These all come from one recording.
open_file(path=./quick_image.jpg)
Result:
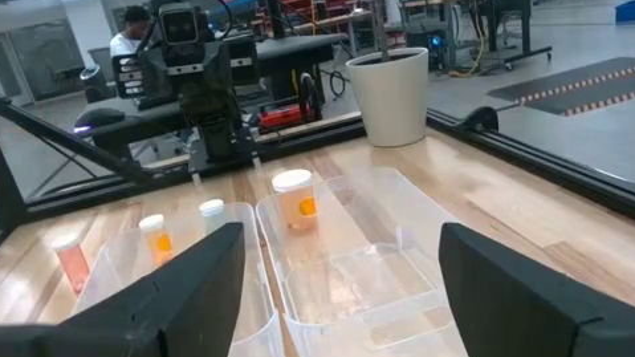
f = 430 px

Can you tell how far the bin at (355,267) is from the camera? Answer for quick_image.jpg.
0.40 m.
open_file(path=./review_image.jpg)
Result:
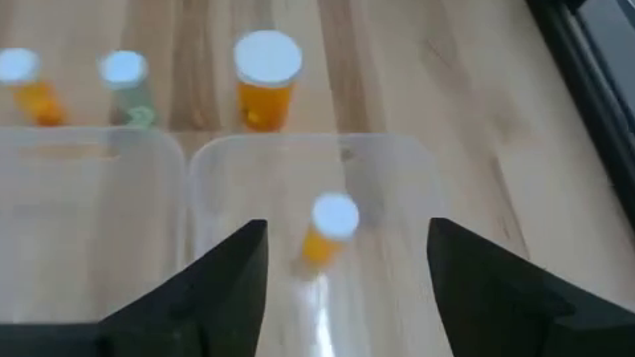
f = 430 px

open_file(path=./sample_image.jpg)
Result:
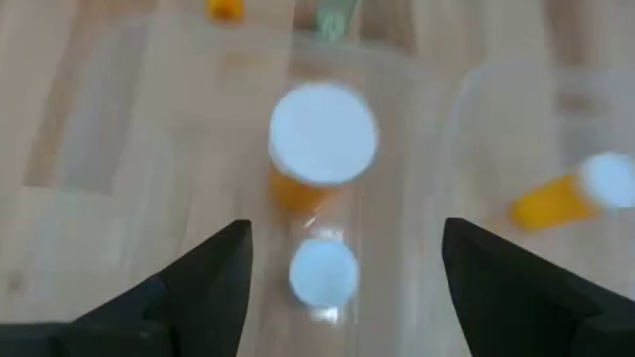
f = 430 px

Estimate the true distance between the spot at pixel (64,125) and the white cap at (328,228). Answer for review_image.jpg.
0.21 m.
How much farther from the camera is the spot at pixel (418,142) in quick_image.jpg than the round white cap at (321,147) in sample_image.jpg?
0.50 m.
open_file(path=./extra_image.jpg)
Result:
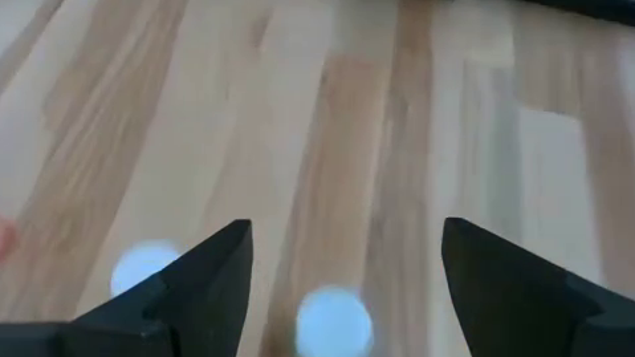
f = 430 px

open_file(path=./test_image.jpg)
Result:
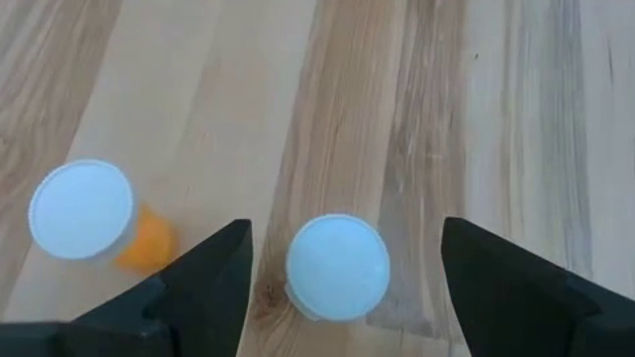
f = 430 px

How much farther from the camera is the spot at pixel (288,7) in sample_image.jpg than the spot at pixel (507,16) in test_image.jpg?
0.06 m.
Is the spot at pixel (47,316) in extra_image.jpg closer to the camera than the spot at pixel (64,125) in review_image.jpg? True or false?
True.
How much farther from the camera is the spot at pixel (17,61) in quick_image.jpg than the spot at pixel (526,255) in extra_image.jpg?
3.36 m.
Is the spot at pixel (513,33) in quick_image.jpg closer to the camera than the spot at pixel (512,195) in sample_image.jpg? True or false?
False.
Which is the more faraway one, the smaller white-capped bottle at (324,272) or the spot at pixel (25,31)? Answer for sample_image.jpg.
The spot at pixel (25,31).
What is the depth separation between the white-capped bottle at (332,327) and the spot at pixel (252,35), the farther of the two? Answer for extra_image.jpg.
0.13 m.
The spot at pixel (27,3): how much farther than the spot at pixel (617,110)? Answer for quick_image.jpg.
0.65 m.
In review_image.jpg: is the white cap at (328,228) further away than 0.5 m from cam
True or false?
False.
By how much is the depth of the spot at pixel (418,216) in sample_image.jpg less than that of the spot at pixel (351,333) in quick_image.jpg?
0.08 m.
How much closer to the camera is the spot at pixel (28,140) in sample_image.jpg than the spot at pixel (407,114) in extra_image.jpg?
0.05 m.
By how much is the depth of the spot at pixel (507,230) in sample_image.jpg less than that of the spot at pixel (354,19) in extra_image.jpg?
0.05 m.
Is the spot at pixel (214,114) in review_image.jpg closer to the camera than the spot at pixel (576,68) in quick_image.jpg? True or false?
True.
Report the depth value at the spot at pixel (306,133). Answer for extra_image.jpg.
0.25 m.
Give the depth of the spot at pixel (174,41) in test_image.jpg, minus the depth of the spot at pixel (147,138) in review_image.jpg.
-0.12 m.
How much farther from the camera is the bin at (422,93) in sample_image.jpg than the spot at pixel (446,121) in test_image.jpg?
0.08 m.
